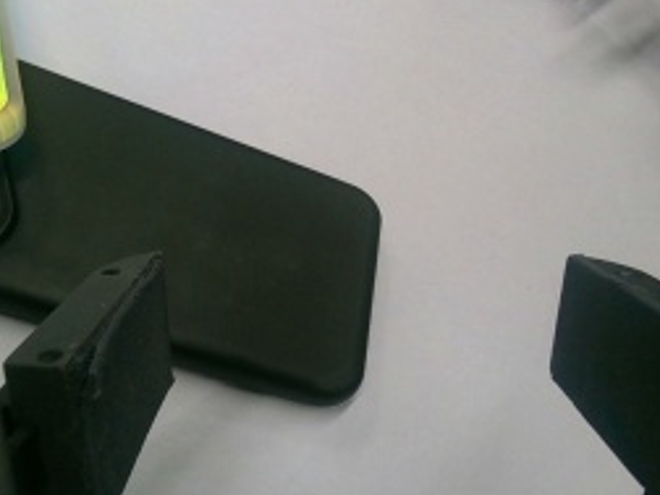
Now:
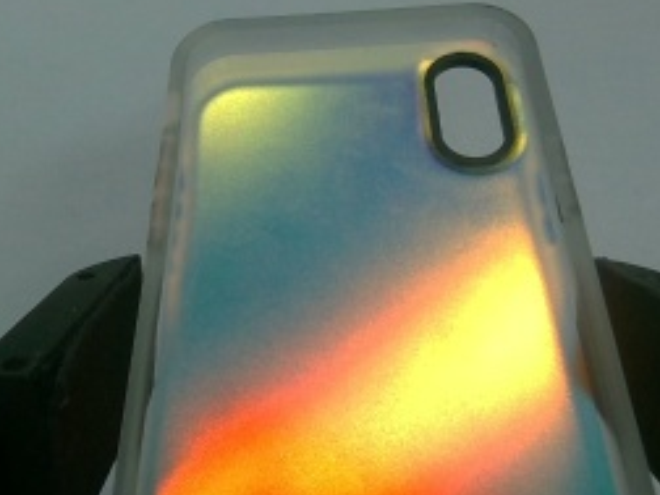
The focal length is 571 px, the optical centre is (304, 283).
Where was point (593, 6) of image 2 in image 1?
out of view
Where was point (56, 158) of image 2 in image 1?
out of view
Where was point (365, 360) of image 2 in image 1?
out of view
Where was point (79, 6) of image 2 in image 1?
out of view
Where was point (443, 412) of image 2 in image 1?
out of view
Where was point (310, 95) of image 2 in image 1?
out of view
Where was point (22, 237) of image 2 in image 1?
out of view
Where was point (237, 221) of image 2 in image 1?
out of view
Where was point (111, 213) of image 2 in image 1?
out of view
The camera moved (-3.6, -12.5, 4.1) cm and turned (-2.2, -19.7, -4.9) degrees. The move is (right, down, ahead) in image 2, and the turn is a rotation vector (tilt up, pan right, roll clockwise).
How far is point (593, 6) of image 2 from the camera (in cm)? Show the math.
In image 1: out of view, so can't triangulate
Depth ≈ 24.2 cm
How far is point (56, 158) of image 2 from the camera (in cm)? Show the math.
In image 1: out of view, so can't triangulate
Depth ≈ 18.9 cm
